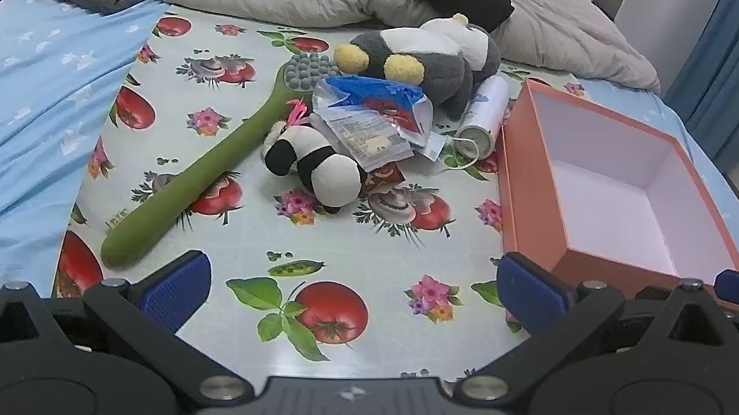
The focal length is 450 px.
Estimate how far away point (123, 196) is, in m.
0.431
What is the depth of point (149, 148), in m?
0.503
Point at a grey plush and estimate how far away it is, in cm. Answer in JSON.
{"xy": [426, 62], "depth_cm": 61.4}
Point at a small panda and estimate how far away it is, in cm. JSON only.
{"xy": [317, 162], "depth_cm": 48.6}
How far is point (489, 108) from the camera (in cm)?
65.5
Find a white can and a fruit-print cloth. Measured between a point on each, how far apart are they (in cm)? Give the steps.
White can: at (483, 114), depth ≈ 63.9 cm
Fruit-print cloth: at (236, 249), depth ≈ 43.0 cm
Gap across the image ≈ 34.6 cm
Depth gap = 63.9 - 43.0 = 20.9 cm
Total distance = √(gap across the image² + depth gap²) = √(34.6² + 20.9²) = 40.4 cm
